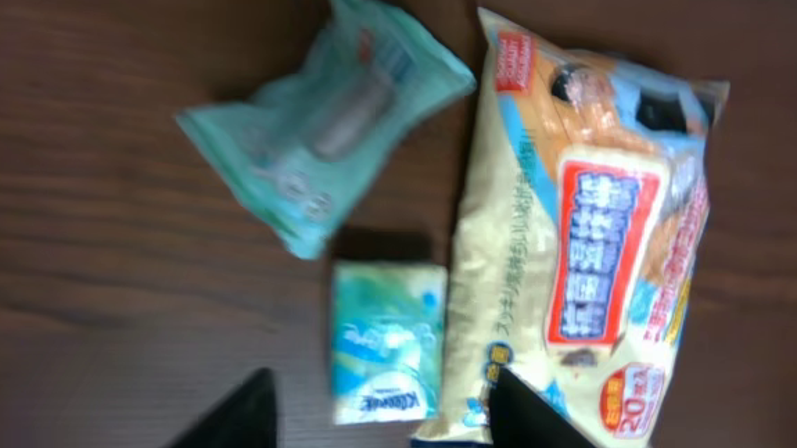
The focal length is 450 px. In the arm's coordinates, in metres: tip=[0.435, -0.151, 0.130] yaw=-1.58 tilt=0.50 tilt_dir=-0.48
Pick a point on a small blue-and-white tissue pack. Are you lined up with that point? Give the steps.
Small blue-and-white tissue pack: pixel (387, 341)
Going straight down, the gripper lands at: (311, 298)
Gap right in the picture ≈ 0.031 m
Gap up in the picture ≈ -0.016 m
Picture right, in the arm's axes = (cos(yaw), sin(yaw)) = (cos(-1.58), sin(-1.58)) = (-0.009, -1.000)
Picture up, in the arm's axes = (-sin(yaw), cos(yaw)) = (1.000, -0.009)
Move = gap right * picture right + gap up * picture up = 0.031 * (-0.009, -1.000) + (-0.016) * (1.000, -0.009) = (-0.016, -0.031) m
Target = tip + move = (0.435, -0.151) + (-0.016, -0.031) = (0.419, -0.182) m
Distance to move = sqrt((-0.016)^2 + (-0.031)^2) = 0.035 m
Lined up (within 0.02 m)? 0.035 >= 0.02, so no
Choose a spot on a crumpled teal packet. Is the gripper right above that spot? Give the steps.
Crumpled teal packet: pixel (325, 131)
Going straight down, the gripper lands at: (311, 298)
Gap right in the picture ≈ 0.000 m
Gap up in the picture ≈ 0.075 m
Picture right, in the arm's axes = (cos(yaw), sin(yaw)) = (cos(-1.58), sin(-1.58)) = (-0.009, -1.000)
Picture up, in the arm's axes = (-sin(yaw), cos(yaw)) = (1.000, -0.009)
Move = gap right * picture right + gap up * picture up = 0.000 * (-0.009, -1.000) + 0.075 * (1.000, -0.009) = (0.075, -0.001) m
Target = tip + move = (0.435, -0.151) + (0.075, -0.001) = (0.510, -0.152) m
Distance to move = sqrt(0.075^2 + (-0.001)^2) = 0.075 m
Lined up (within 0.02 m)? 0.075 >= 0.02, so no
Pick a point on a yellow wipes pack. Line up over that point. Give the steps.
Yellow wipes pack: pixel (584, 248)
Going straight down, the gripper lands at: (311, 298)
Gap right in the picture ≈ 0.121 m
Gap up in the picture ≈ 0.027 m
Picture right, in the arm's axes = (cos(yaw), sin(yaw)) = (cos(-1.58), sin(-1.58)) = (-0.009, -1.000)
Picture up, in the arm's axes = (-sin(yaw), cos(yaw)) = (1.000, -0.009)
Move = gap right * picture right + gap up * picture up = 0.121 * (-0.009, -1.000) + 0.027 * (1.000, -0.009) = (0.026, -0.121) m
Target = tip + move = (0.435, -0.151) + (0.026, -0.121) = (0.461, -0.272) m
Distance to move = sqrt(0.026^2 + (-0.121)^2) = 0.124 m
Already lined up (within 0.02 m)? 0.124 >= 0.02, so no
